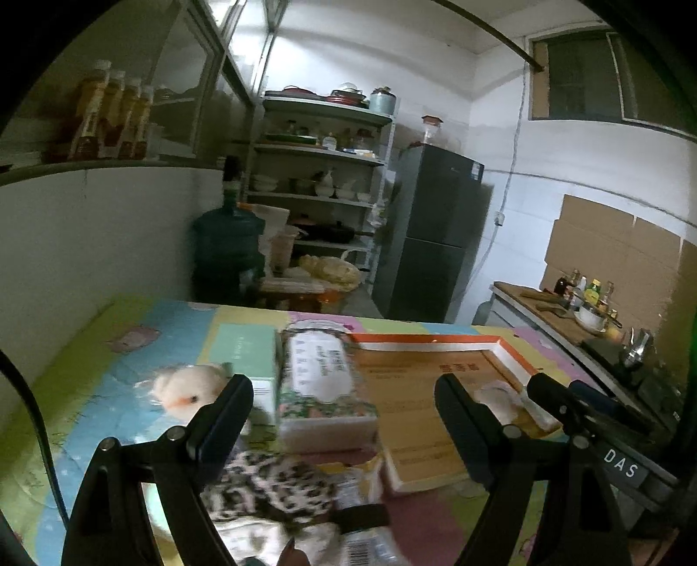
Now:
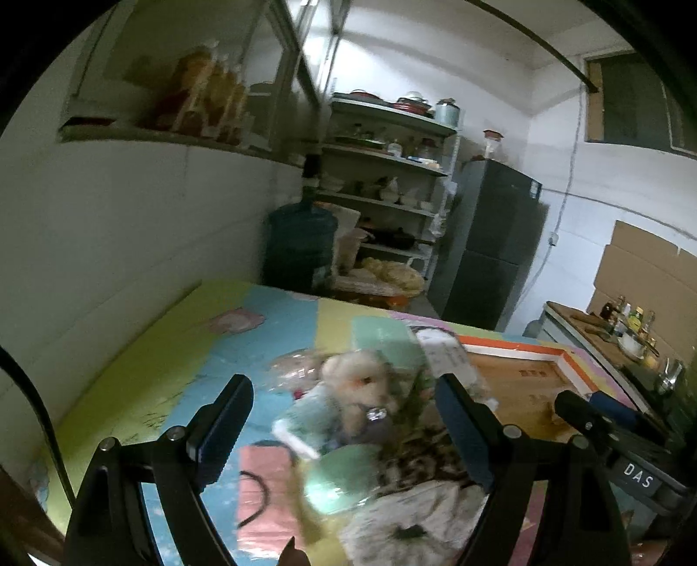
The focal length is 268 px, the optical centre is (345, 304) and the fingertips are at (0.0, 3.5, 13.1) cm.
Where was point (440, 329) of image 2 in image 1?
[323, 331]
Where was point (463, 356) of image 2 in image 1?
[342, 361]
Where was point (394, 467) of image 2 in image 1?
[217, 494]
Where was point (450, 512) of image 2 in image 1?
[280, 553]
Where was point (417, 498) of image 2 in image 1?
[230, 533]
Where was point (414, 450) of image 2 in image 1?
[233, 479]
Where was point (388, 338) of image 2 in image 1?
[248, 347]
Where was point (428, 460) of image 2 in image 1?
[244, 493]
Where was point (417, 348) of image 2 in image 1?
[283, 356]
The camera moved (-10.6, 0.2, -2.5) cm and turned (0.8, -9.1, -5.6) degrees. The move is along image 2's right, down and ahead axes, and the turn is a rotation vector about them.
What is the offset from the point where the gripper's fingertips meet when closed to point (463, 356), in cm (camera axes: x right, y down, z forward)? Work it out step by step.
Same point in image 1: (342, 361)
Lens distortion: too large to triangulate
Estimated depth ≈ 28.9 cm
Right of the camera ≈ 13.8 cm
Down from the camera ≈ 6.2 cm
Offset = (right, down, depth) - fingertips = (13.8, 6.2, 28.9) - (0.0, 3.5, 13.1) = (13.8, 2.7, 15.8) cm
Between the fingers? no
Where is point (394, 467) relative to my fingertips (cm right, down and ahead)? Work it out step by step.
Same point in image 1: (217, 494)
Lens distortion: too large to triangulate
Estimated depth ≈ 15.8 cm
Right of the camera ≈ 3.3 cm
Down from the camera ≈ 11.3 cm
Offset = (right, down, depth) - fingertips = (3.3, 11.3, 15.8) - (0.0, 3.5, 13.1) = (3.3, 7.8, 2.7) cm
Between the fingers? no
